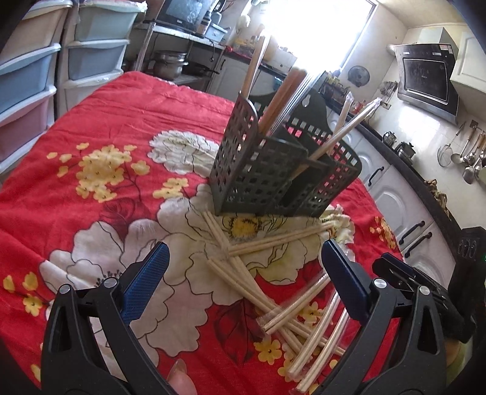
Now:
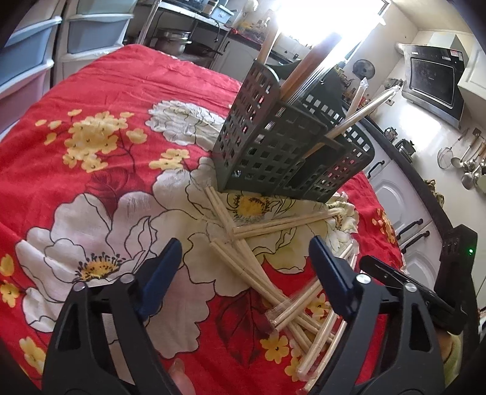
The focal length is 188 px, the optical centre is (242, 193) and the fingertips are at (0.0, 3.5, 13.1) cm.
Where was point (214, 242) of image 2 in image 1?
[211, 259]
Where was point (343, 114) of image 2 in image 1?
[330, 131]
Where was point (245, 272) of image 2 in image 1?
[239, 284]
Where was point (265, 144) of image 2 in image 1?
[251, 172]
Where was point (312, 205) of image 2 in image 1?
[304, 221]
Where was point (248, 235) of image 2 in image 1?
[242, 253]
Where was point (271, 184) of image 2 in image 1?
[263, 205]
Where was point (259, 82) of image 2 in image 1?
[243, 115]
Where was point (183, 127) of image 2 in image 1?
[181, 156]
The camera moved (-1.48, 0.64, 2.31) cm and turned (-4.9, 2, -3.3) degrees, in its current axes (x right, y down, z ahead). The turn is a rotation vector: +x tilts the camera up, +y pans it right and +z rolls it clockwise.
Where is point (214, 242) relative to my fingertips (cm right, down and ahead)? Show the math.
Match in image 1: (211, 259)
Lens distortion: too large to triangulate
Estimated depth ≈ 13.9 cm
Right of the camera = (x - centre x) · depth / focal length = (214 - 242) · 13.9 / 188 = -2.1 cm
Down from the camera = (y - centre y) · depth / focal length = (242 - 193) · 13.9 / 188 = 3.6 cm
Offset = (right, down, depth) - fingertips = (-2.1, 3.6, 13.9) - (0.0, 3.5, 13.1) = (-2.1, 0.1, 0.8) cm
Between the fingers? maybe
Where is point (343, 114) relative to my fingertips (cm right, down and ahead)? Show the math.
Match in image 1: (330, 131)
Lens distortion: too large to triangulate
Estimated depth ≈ 22.7 cm
Right of the camera ≈ 14.6 cm
Down from the camera ≈ -11.5 cm
Offset = (right, down, depth) - fingertips = (14.6, -11.5, 22.7) - (0.0, 3.5, 13.1) = (14.6, -15.0, 9.6) cm
Between the fingers? no
